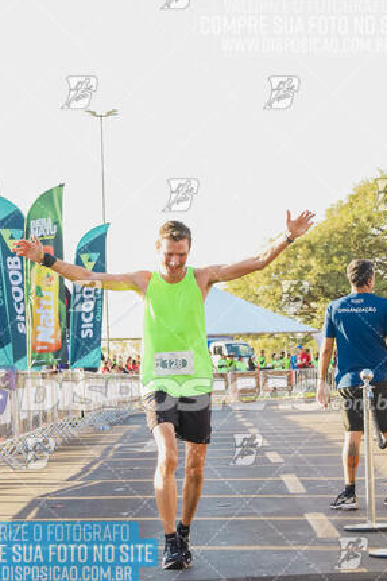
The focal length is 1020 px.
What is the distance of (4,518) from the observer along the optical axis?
878 centimetres

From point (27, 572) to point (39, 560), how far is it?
372mm

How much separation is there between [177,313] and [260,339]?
6473cm

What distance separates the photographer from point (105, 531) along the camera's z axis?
25.7 ft

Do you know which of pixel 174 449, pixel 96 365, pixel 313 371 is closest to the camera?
pixel 174 449

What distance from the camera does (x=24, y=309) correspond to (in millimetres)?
15972

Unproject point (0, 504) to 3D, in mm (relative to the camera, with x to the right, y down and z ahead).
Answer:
(-1877, 2087, 9834)

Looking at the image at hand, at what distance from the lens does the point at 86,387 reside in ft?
78.1

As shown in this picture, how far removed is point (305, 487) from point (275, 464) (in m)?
2.54

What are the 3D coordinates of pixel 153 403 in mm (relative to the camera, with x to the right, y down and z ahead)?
(-259, 726, 6509)

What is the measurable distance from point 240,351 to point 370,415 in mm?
41816

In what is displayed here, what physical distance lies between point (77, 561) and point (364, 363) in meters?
3.09

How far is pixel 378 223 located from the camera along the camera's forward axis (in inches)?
2321

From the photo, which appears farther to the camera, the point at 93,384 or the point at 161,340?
the point at 93,384

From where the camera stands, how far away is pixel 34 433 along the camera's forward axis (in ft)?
53.6

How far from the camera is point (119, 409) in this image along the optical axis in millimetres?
30920

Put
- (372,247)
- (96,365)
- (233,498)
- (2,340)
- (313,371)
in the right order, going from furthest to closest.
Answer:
(372,247) → (313,371) → (96,365) → (2,340) → (233,498)

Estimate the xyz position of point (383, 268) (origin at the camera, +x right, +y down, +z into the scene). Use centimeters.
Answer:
(1079, -122, 5806)

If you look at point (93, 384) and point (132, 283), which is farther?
point (93, 384)

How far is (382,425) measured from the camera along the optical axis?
8443 millimetres

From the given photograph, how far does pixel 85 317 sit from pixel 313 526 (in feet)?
49.9

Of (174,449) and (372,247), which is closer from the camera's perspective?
(174,449)

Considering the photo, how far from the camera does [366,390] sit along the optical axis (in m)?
8.03
